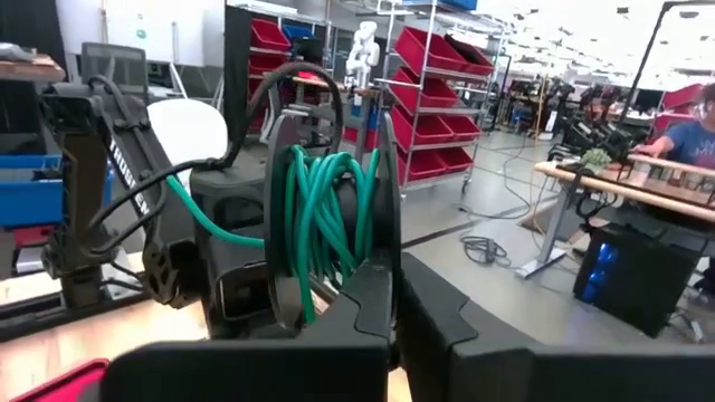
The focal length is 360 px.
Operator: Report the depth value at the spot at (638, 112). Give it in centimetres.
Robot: ~469.4 cm.
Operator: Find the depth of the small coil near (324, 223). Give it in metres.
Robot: ~0.115 m.
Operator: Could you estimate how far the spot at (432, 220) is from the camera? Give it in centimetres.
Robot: ~314.8 cm.
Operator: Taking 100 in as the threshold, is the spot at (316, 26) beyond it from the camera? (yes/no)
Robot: Yes.
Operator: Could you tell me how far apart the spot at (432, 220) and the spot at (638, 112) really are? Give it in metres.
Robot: ~3.649 m.
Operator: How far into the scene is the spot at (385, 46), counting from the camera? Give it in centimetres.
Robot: ~334.5 cm.
